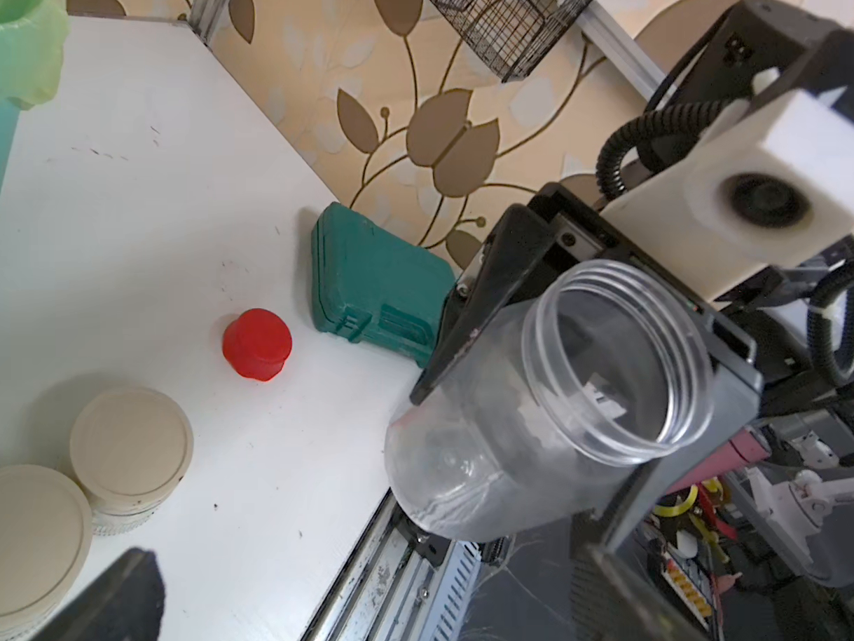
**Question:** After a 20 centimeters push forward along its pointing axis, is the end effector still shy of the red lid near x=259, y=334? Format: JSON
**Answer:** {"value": true}

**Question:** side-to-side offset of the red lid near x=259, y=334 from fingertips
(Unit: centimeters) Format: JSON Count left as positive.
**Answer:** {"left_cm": 11.2}

